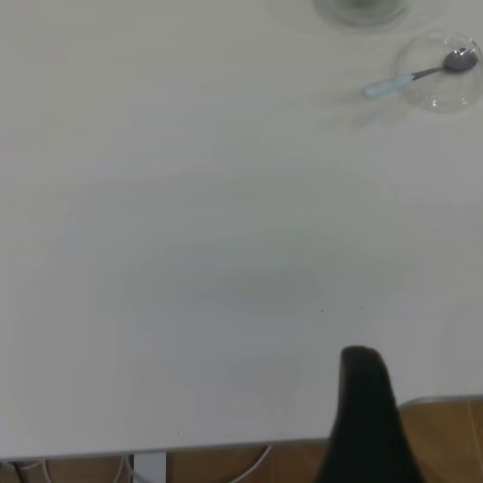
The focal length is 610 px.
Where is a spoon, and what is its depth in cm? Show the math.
Position in the image: (463, 59)
Opposite edges: (363, 89), (476, 56)
Size in the image = √((476 - 363)² + (89 - 56)²) = 118 px
Physical size ≈ 11.4 cm
Distance = focal length · physical size / size in the image = 610 · 11.4 / 118 = 58.9 cm
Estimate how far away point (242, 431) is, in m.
0.452
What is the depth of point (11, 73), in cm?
59.1
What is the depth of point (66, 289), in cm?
49.9
